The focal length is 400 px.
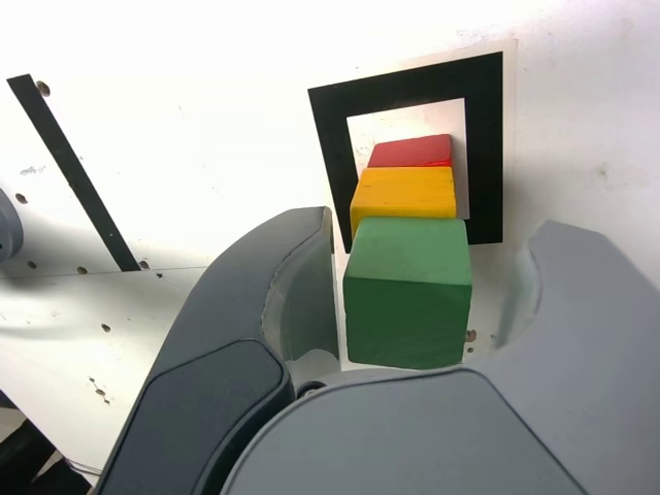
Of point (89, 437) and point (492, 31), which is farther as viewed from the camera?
point (89, 437)

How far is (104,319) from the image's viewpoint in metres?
0.367

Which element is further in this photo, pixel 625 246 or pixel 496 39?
pixel 625 246

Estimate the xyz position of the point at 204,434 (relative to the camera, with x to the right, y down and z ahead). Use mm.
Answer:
(-19, 28, 61)

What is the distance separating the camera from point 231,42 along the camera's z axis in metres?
0.211

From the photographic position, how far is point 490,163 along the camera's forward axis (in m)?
0.217

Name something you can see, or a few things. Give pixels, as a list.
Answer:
- green cube (407, 292)

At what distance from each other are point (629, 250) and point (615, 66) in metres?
0.103

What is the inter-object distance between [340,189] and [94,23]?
16.5 cm

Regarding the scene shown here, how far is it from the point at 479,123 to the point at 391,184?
0.075 meters

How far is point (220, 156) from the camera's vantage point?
24.9 centimetres

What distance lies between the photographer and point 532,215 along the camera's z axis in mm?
228

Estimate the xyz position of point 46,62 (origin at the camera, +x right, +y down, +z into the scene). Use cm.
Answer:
(-16.8, -11.1, 23.9)

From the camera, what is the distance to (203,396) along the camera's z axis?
66 millimetres

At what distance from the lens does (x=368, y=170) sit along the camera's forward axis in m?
0.182

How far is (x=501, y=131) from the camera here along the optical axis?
0.207 m

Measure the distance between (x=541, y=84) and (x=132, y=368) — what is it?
1.368 ft

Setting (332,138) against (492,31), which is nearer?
(492,31)
